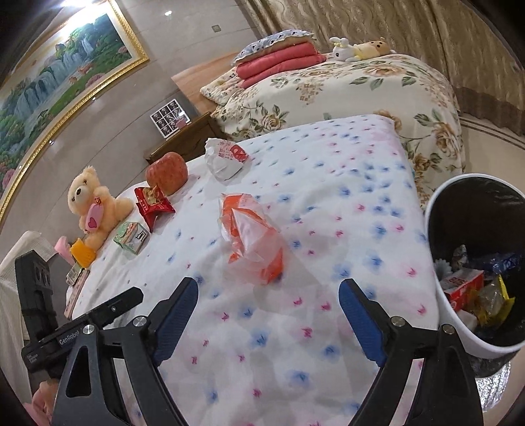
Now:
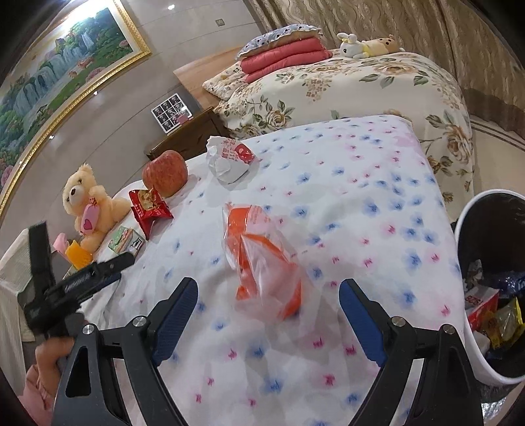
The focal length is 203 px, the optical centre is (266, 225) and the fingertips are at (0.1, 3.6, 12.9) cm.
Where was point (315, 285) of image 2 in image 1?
[295, 254]
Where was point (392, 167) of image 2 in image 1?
[366, 158]
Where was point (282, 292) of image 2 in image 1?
[263, 249]
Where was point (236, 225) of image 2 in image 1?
[229, 208]
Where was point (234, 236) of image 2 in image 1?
[227, 214]
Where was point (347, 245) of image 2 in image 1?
[322, 221]
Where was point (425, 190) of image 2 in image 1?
[395, 175]
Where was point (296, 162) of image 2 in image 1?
[283, 159]
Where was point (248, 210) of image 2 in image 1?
[240, 197]
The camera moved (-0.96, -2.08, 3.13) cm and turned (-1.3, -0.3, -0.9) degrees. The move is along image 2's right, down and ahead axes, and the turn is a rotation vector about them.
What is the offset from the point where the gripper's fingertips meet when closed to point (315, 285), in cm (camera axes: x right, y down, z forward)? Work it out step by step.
In image 1: (295, 254)
Lens distortion: too large to triangulate
Depth ≈ 13.2 cm
Right of the camera ≈ 3.3 cm
Down from the camera ≈ 4.2 cm
From the fingertips = (right, down, depth) − fingertips = (3.3, 4.2, 13.2) − (0.1, 3.6, 12.9) = (3.2, 0.6, 0.3) cm
Between the fingers? maybe
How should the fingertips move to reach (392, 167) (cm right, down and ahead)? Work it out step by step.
In image 1: (366, 158)
Lens distortion: too large to triangulate
Depth ≈ 16.7 cm
Right of the camera ≈ 12.5 cm
Down from the camera ≈ -5.7 cm
From the fingertips = (right, down, depth) − fingertips = (12.5, -5.7, 16.7) − (0.1, 3.6, 12.9) = (12.4, -9.3, 3.8) cm
Between the fingers? no
